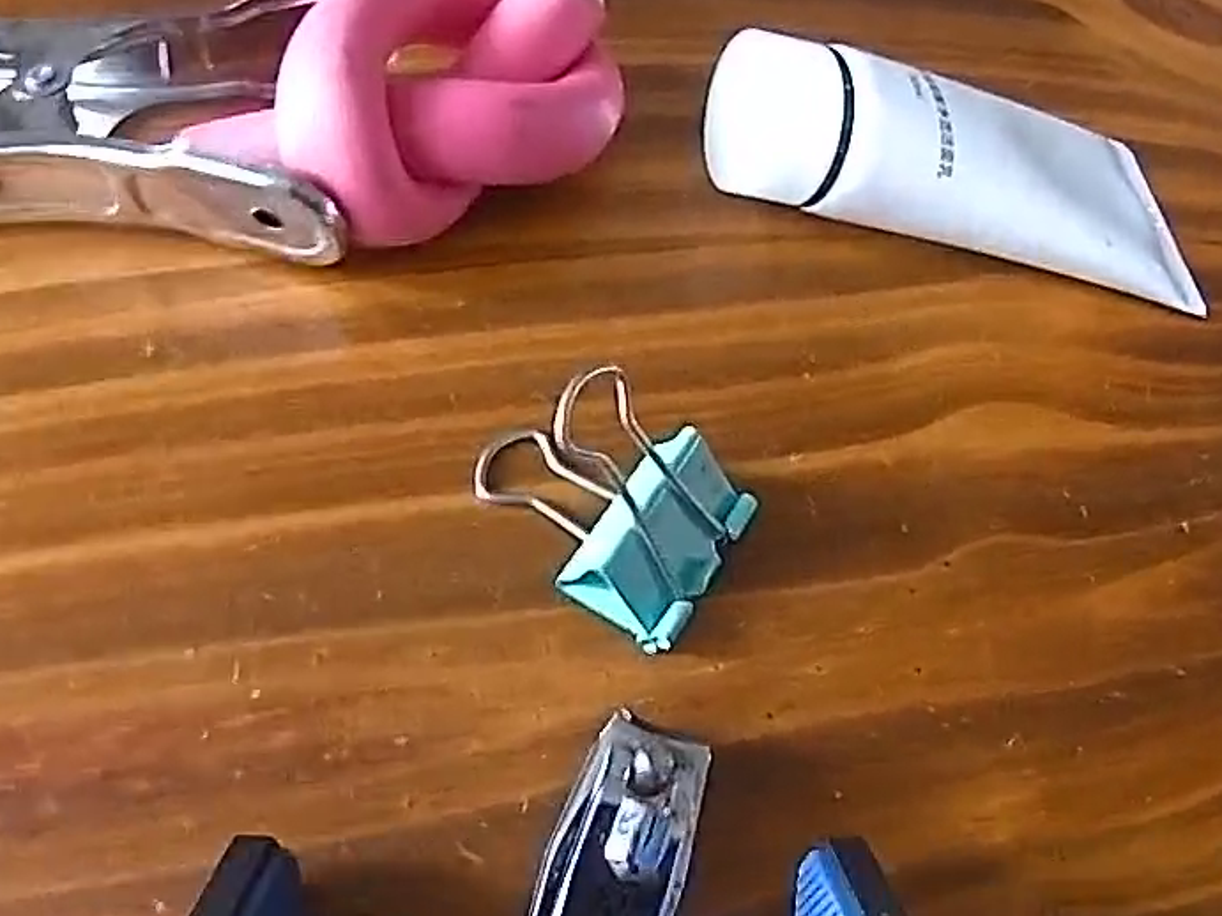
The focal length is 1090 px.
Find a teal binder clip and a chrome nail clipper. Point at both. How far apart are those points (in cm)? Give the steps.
Teal binder clip: pixel (641, 564), depth ~ 13.8 cm
Chrome nail clipper: pixel (621, 844), depth ~ 12.0 cm
Offset in the image plane ~ 3.2 cm
Depth offset = 13.8 - 12.0 = 1.8 cm
Total distance = sqrt(offset in the image plane**2 + depth offset**2) = sqrt(3.2**2 + 1.8**2) = 3.7 cm
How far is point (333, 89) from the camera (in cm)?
14.0
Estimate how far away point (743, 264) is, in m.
0.17
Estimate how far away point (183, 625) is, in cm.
13.9
